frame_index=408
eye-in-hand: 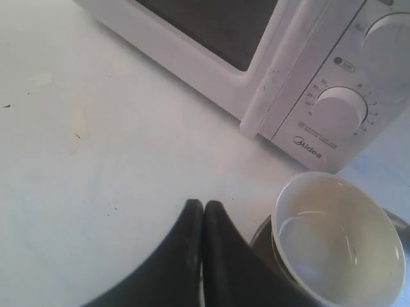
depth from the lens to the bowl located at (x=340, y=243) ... 32.4cm
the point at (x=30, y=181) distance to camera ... 30.3cm
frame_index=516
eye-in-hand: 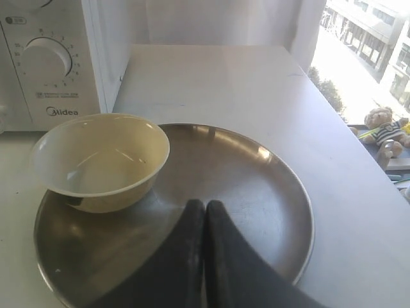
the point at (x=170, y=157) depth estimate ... 36.4cm
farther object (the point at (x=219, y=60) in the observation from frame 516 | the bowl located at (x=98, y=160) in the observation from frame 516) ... the point at (x=219, y=60) in the observation from frame 516
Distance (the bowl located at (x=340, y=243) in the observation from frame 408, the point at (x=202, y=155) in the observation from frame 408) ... 17.0cm
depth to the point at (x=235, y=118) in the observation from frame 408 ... 41.2cm
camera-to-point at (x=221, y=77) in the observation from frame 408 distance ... 36.6cm
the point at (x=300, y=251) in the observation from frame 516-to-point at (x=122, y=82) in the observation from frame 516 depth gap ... 26.1cm
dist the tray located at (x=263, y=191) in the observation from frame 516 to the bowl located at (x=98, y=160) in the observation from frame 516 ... 18.1cm
